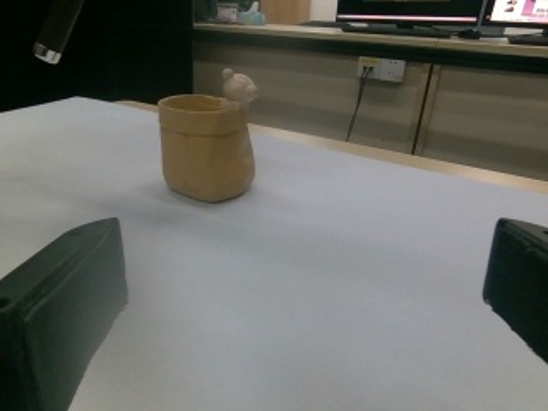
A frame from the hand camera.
the spot at pixel <196, 348> camera range = 7.3in
straight-line distance the spot at pixel <148, 262> to the spot at pixel <83, 326> = 7.2in
closer: the spot at pixel <269, 122> or the spot at pixel <83, 326> = the spot at pixel <83, 326>
